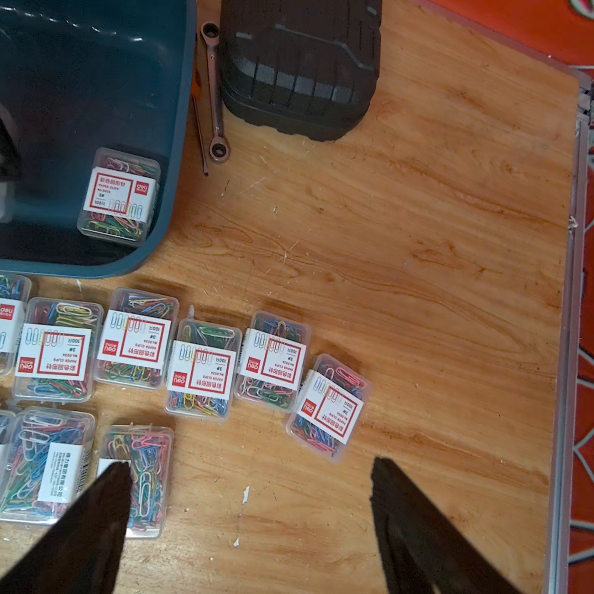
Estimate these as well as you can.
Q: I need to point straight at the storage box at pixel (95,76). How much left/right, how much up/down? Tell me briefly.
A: 148 mm left and 115 mm up should do it.
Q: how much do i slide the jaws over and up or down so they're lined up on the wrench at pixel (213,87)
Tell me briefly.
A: Correction is 41 mm left and 108 mm up.
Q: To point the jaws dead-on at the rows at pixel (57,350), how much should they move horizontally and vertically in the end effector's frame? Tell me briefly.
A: Move 145 mm left and 58 mm down.
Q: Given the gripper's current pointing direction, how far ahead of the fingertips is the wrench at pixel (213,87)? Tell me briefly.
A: Roughly 309 mm ahead of the tips.
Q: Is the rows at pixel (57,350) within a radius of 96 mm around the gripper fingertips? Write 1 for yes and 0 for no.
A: 0
